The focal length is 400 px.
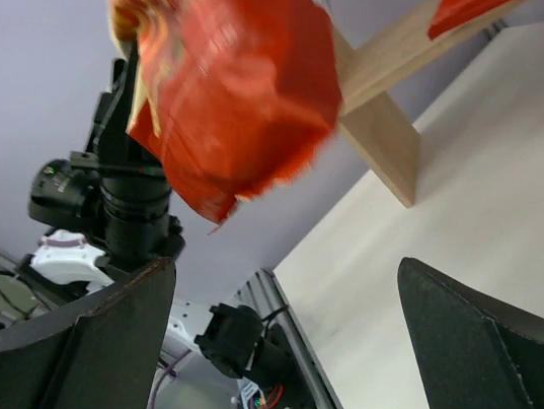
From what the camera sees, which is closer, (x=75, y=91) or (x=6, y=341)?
(x=6, y=341)

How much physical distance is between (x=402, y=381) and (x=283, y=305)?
31.6cm

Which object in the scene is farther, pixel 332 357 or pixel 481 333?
pixel 332 357

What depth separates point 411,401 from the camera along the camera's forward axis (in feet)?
1.393

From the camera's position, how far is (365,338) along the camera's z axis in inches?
21.10

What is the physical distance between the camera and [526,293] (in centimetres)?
40.8

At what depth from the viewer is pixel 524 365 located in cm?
6.7

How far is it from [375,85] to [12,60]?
0.599m

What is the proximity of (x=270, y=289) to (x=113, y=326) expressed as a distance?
71.6cm

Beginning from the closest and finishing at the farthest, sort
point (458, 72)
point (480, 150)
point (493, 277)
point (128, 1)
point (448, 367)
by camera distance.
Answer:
1. point (448, 367)
2. point (128, 1)
3. point (493, 277)
4. point (480, 150)
5. point (458, 72)

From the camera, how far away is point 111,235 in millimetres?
363

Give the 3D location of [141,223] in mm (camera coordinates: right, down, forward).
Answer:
(-114, 17, 351)

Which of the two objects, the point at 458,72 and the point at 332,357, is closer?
the point at 332,357

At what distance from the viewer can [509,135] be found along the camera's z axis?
58.9cm

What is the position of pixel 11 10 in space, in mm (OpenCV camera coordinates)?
(-419, -312, 660)

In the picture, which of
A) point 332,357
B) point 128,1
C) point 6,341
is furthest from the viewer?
point 332,357

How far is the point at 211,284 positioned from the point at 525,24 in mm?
836

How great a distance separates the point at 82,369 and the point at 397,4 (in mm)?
886

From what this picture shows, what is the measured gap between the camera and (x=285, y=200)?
33.90 inches

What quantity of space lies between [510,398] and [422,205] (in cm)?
59.4

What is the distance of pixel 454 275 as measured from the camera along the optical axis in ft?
1.621

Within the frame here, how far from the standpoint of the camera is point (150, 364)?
123 millimetres

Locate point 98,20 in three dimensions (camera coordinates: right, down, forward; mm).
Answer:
(-295, -313, 692)
